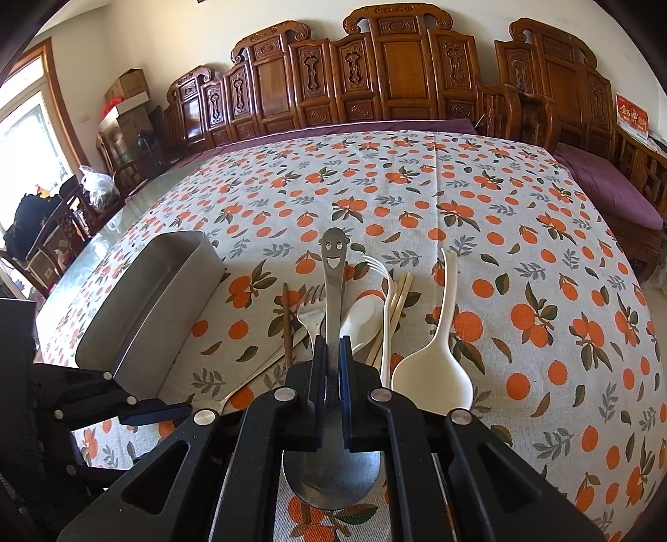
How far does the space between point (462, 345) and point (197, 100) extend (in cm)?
195.5

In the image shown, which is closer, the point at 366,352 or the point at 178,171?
the point at 366,352

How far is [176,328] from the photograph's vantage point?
8.40 inches

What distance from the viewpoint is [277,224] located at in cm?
32.9

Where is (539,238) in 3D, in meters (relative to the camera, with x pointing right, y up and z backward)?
(0.240, 0.050, -0.222)

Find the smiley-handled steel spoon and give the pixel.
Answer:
(332, 267)

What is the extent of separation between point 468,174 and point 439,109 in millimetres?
869

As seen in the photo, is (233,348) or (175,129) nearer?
(233,348)

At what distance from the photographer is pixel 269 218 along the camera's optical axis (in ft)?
1.136

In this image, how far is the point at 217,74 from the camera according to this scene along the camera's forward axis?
109.7 centimetres

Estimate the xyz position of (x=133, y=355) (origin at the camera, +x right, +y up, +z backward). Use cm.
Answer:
(-16.9, -6.3, -16.4)

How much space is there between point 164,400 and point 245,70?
1.631 meters

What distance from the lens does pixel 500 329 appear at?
0.558 feet

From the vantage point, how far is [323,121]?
44.30 inches

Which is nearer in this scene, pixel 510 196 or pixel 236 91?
pixel 510 196

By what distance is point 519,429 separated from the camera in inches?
4.59

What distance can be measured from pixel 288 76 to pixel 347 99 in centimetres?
36.6

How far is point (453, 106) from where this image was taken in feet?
2.817
